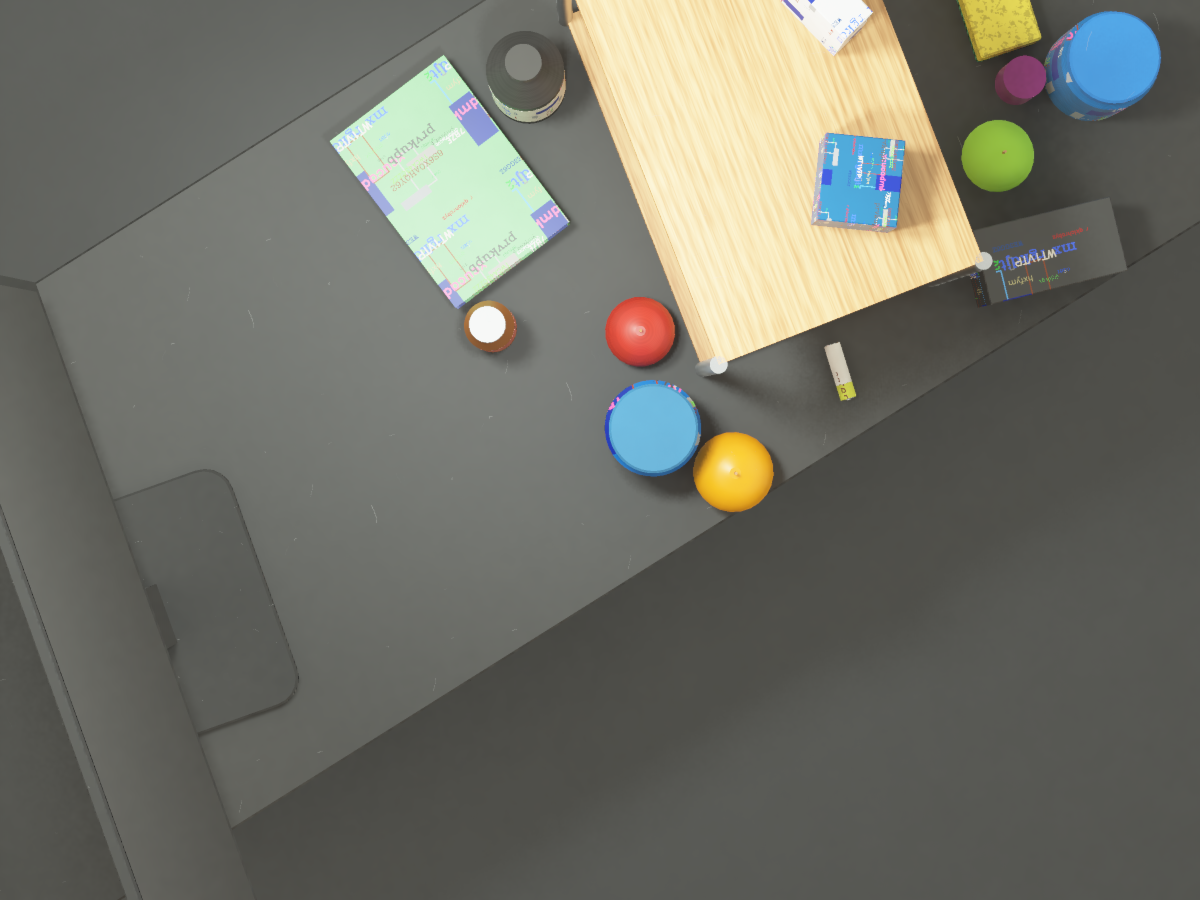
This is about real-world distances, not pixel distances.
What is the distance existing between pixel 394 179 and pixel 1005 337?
554mm

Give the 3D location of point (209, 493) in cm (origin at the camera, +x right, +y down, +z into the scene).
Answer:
(-34.3, 3.8, 209.1)

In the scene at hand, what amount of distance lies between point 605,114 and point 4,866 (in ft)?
2.789

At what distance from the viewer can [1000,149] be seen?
203.8 cm

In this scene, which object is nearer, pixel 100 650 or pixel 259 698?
pixel 100 650

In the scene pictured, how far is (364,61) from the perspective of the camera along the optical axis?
2.765 m

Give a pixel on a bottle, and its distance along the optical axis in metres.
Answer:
(526, 76), 1.943 metres

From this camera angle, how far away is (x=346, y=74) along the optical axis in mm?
2765

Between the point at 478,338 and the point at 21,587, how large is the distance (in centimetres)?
50.6

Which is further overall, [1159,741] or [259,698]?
[1159,741]

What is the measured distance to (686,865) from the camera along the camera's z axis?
2.785m

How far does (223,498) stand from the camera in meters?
2.092

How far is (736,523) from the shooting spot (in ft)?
9.110

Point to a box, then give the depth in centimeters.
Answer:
[1048,252], 202.5 centimeters

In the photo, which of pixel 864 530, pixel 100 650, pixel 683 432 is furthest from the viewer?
pixel 864 530

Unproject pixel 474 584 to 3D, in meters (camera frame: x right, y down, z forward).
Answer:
(-0.111, 0.119, 2.103)

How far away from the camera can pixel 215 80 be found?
9.072 ft

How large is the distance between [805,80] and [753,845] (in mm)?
1225

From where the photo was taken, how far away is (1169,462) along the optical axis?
9.106 ft
